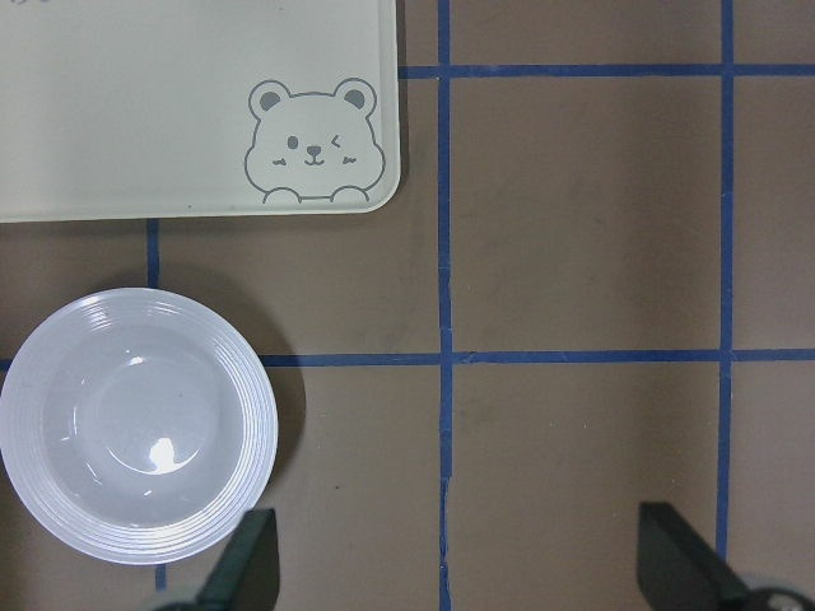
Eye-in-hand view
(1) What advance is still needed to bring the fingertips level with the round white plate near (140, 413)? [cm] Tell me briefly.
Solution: Approx. 32.8 cm.
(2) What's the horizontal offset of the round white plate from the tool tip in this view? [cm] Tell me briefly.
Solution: Best guess: 23.8 cm left.
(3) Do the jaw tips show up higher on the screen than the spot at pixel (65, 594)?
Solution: Yes.
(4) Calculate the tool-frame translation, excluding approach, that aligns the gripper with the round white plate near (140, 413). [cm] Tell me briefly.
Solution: It's 23.8 cm left and 6.9 cm down.
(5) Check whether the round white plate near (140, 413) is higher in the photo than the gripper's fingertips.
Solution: Yes.
